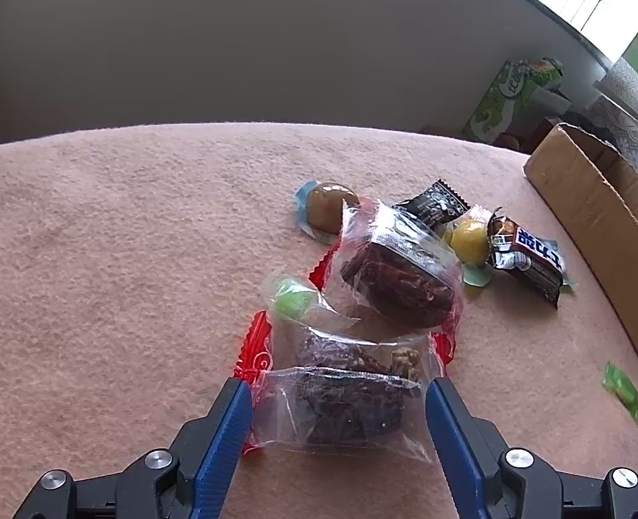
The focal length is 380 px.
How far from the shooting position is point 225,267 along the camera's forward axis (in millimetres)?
160

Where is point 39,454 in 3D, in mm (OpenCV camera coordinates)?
(-96, 63, 89)

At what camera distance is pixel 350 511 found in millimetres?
111

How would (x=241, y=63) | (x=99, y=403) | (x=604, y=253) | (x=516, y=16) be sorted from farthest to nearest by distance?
(x=516, y=16)
(x=241, y=63)
(x=604, y=253)
(x=99, y=403)

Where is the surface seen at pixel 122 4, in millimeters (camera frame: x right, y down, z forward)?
(-302, -393, 422)

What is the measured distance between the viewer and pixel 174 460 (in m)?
0.072

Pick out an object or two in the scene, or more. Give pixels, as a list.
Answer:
- clear date packet [340,411]

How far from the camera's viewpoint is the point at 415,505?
0.117m

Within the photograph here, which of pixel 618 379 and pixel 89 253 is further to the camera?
pixel 618 379

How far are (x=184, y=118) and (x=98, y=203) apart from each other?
0.563 meters

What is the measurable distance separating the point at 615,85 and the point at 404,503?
1375mm

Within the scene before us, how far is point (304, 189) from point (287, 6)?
0.521m

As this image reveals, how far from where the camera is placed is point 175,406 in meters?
0.118

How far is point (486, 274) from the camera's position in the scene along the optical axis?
0.207 m

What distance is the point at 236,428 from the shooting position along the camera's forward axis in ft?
0.309

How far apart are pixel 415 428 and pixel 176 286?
0.108m

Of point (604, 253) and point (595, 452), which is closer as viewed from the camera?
point (595, 452)

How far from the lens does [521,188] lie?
30.0cm
